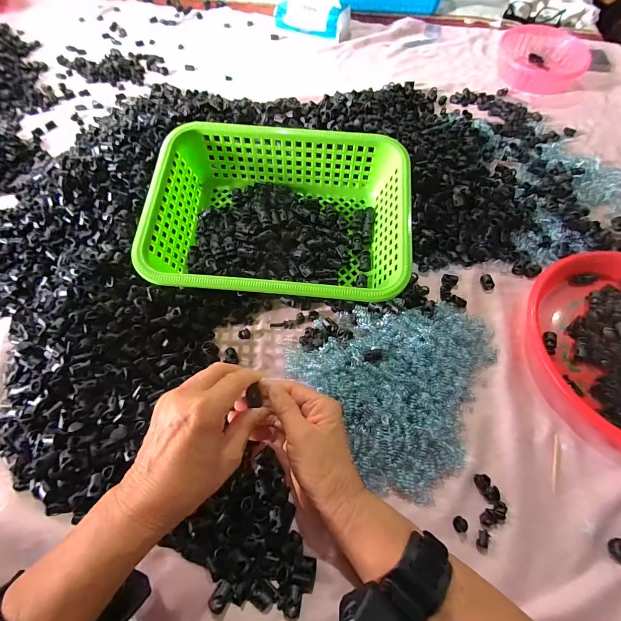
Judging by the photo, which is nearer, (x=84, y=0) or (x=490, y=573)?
(x=490, y=573)

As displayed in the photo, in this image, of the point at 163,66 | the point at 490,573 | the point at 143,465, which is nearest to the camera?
the point at 143,465

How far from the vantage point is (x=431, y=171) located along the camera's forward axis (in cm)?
46.0

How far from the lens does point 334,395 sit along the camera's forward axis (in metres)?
0.351

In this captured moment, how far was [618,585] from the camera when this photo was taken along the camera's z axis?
286mm

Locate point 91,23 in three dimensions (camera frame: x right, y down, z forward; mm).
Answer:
(-554, -728, 832)

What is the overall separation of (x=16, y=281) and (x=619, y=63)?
1.209 metres

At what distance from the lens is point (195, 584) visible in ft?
0.937

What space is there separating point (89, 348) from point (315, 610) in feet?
1.085

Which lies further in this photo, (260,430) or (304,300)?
(304,300)

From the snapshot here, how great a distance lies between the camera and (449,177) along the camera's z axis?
46.5 cm

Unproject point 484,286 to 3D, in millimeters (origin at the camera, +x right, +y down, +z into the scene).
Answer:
(232, -32, 436)

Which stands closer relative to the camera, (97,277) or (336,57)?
(97,277)

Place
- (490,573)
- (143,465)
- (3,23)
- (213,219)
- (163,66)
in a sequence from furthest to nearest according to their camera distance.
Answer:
(3,23), (163,66), (213,219), (490,573), (143,465)

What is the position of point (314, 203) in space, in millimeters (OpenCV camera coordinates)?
(6, -149, 457)

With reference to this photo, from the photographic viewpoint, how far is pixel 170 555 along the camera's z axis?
296mm

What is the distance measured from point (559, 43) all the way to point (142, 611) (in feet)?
3.728

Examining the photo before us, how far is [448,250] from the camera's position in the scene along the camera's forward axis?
459 millimetres

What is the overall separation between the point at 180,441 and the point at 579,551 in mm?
365

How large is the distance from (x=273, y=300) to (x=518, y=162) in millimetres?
477

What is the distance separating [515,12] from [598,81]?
11.88 inches

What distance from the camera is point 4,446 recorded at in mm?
342

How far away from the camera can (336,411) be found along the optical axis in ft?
0.995
